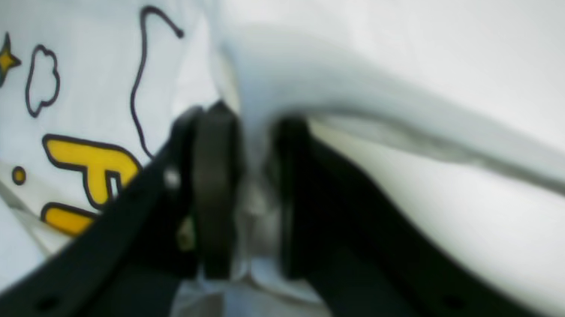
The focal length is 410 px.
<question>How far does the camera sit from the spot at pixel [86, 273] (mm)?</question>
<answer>Around 62 millimeters.</answer>
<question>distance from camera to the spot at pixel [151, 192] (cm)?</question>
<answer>Looks like 8 centimeters.</answer>
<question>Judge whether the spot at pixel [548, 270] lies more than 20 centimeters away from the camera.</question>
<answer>no</answer>
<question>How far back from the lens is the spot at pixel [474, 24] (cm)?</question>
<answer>The depth is 15 centimeters.</answer>
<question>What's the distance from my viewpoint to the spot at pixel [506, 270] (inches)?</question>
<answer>Its depth is about 6 inches.</answer>
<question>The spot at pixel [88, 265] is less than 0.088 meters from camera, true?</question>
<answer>yes</answer>
